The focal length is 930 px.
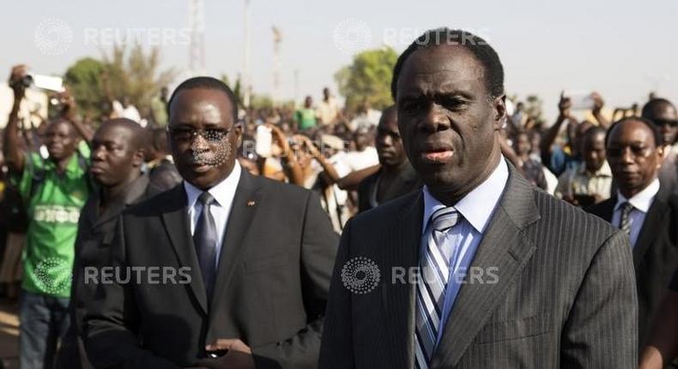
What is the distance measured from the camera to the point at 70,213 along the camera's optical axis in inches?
252

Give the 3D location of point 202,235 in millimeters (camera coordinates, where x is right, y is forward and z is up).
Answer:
(-521, 3555, -194)

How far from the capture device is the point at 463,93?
2223 mm

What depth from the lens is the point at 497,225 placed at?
2.22 meters

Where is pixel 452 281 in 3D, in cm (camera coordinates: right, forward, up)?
(27, 224, -23)

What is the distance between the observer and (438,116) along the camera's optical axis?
2.20m

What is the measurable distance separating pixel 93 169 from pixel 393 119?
190cm

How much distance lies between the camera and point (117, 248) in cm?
366

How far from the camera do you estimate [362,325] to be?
92.7 inches

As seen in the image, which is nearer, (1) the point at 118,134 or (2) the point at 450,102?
(2) the point at 450,102

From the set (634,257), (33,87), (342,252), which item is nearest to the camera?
(342,252)

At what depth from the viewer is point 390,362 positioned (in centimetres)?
224

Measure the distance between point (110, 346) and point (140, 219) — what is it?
0.52m

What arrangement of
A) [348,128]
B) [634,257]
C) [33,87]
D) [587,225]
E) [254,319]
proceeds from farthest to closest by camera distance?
[348,128], [33,87], [634,257], [254,319], [587,225]

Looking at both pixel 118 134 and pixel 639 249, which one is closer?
pixel 639 249

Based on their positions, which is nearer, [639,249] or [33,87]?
[639,249]

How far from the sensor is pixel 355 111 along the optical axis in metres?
32.7

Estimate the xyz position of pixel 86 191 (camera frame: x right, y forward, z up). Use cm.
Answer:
(-174, 643, -5)

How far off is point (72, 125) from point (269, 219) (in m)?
3.76

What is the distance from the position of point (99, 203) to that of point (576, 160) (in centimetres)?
700

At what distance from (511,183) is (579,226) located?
0.70 ft

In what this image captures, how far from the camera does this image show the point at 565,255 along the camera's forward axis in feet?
6.99

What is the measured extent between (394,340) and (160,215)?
5.27ft
